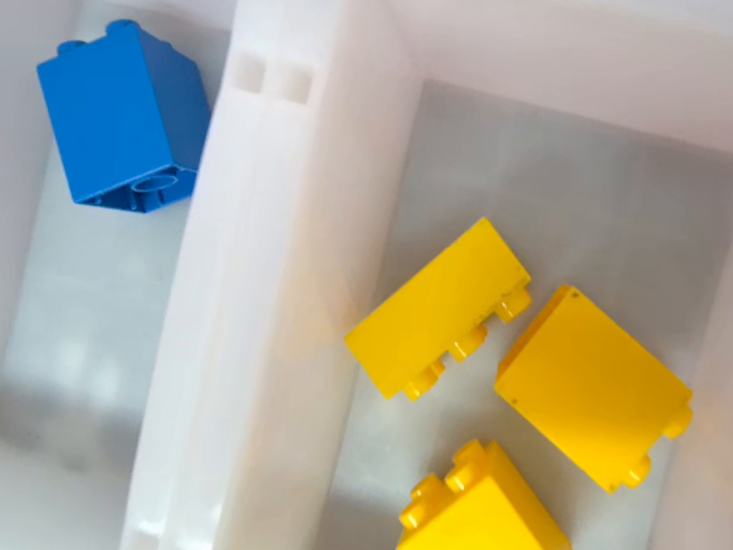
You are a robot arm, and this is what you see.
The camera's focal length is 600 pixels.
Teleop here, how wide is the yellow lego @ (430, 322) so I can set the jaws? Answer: 2.4 cm
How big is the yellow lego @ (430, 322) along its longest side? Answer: 4.7 cm
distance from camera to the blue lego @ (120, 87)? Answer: 16.4 cm
